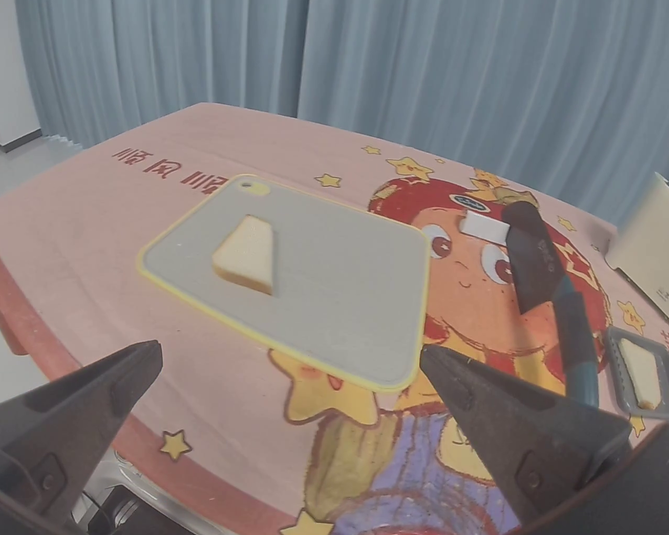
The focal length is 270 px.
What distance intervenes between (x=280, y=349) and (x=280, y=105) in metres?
1.056

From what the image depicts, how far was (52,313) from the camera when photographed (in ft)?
0.520

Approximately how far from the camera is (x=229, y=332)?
0.647ft

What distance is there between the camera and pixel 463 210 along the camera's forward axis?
377mm

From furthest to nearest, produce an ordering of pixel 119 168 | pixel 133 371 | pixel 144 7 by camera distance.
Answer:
pixel 144 7, pixel 119 168, pixel 133 371

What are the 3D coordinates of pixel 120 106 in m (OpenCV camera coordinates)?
(-1.326, -0.966, 1.173)

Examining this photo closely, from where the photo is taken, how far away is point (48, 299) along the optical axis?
16.4 centimetres

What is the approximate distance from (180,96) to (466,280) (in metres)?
1.455

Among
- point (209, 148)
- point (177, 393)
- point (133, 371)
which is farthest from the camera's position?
point (209, 148)

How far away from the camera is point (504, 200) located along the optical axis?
429mm

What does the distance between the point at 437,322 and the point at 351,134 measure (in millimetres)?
421

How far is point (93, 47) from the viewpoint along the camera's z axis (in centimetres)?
90.2

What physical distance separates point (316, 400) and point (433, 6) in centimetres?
105.6

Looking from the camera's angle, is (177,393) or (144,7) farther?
(144,7)

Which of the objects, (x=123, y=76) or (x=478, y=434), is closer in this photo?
(x=478, y=434)

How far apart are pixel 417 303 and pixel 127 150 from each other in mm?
482

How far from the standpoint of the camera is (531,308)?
0.245 m

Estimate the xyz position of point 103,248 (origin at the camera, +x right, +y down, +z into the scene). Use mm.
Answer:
(-229, -9, 214)

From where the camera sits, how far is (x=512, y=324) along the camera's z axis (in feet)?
0.821

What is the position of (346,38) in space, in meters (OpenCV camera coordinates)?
(0.069, -0.797, 0.753)

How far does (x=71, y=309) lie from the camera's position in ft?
0.550

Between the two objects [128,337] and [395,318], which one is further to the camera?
[395,318]

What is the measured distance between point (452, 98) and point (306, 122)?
623mm
